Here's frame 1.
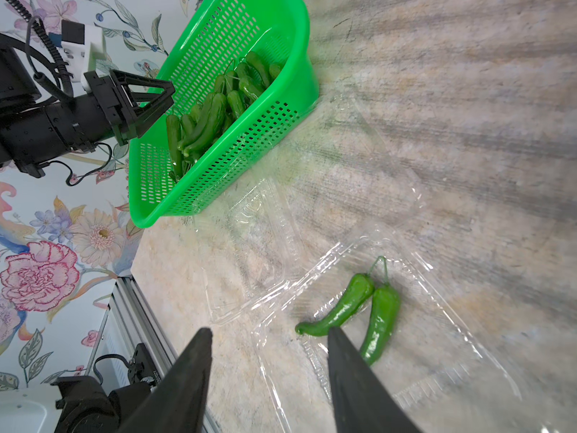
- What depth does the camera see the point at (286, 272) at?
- 303 mm.
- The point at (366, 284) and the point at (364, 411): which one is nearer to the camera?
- The point at (364, 411).
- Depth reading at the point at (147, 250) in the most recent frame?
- 530 mm.
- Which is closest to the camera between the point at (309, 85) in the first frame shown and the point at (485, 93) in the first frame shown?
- The point at (485, 93) in the first frame shown.
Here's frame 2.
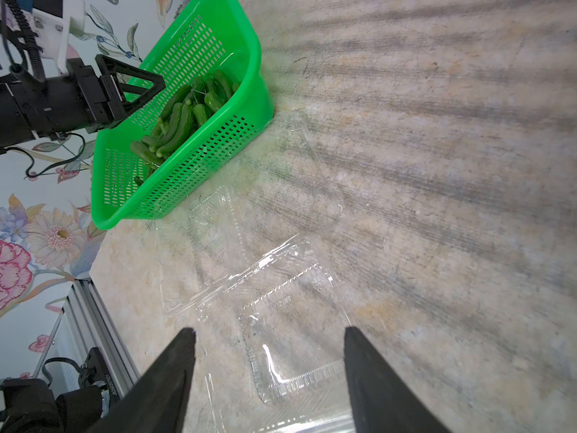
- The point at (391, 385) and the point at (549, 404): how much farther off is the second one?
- 111 mm.
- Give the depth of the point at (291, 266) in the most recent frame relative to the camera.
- 293 mm.
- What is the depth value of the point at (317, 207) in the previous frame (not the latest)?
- 292 mm.
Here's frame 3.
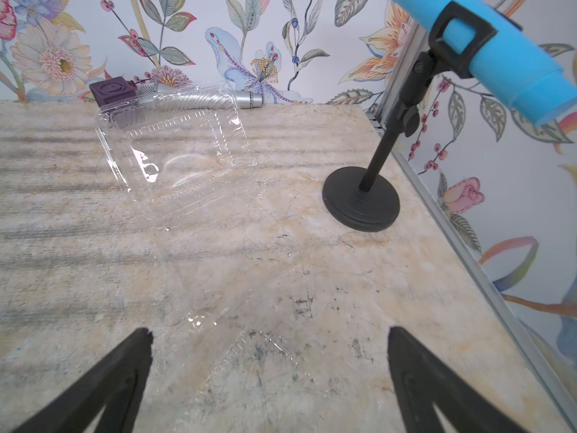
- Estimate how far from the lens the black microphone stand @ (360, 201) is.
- 366 mm.
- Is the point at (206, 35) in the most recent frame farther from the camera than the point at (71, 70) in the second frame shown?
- Yep.
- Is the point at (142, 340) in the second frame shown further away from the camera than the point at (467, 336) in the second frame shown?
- Yep.
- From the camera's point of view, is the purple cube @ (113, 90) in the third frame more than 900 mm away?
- Nope.
